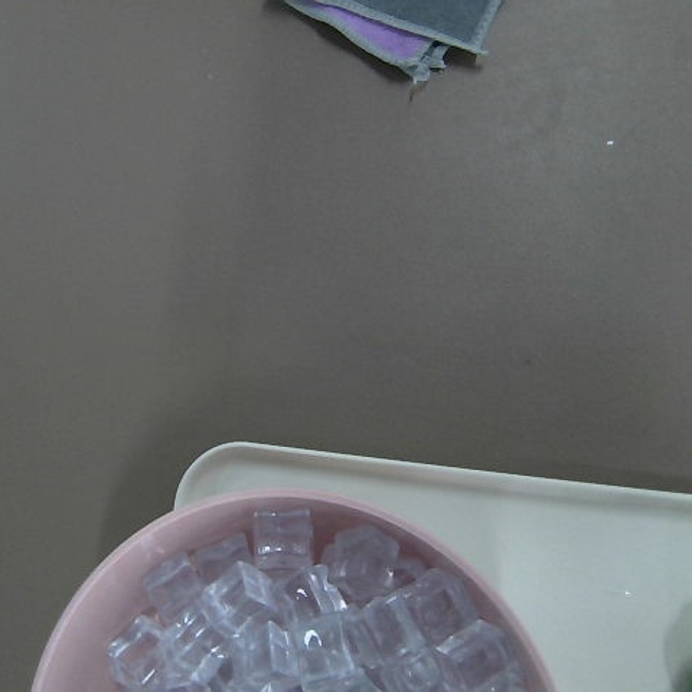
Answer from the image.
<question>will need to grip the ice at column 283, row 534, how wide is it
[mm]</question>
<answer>25 mm</answer>
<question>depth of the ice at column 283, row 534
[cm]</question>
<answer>28.4 cm</answer>
